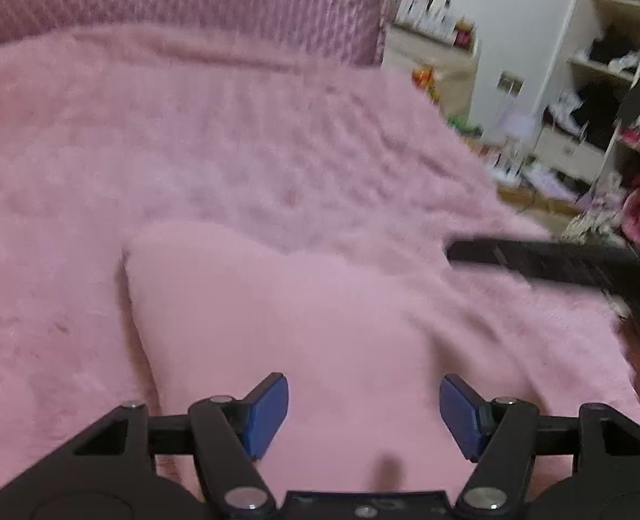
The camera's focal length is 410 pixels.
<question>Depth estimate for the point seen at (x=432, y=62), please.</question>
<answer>around 140 centimetres</answer>
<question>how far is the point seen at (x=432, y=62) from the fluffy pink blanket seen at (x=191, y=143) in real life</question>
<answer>around 109 centimetres</answer>
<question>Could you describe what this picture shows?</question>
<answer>A robot-style gripper with blue-tipped jaws is held over a bed with soft pink bedding, with cluttered shelves in the background.</answer>
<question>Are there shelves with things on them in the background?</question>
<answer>Yes, at the upper right</answer>
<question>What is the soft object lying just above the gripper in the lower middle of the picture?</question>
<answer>A pink pillow or cushion</answer>
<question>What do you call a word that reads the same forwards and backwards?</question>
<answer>A palindrome</answer>
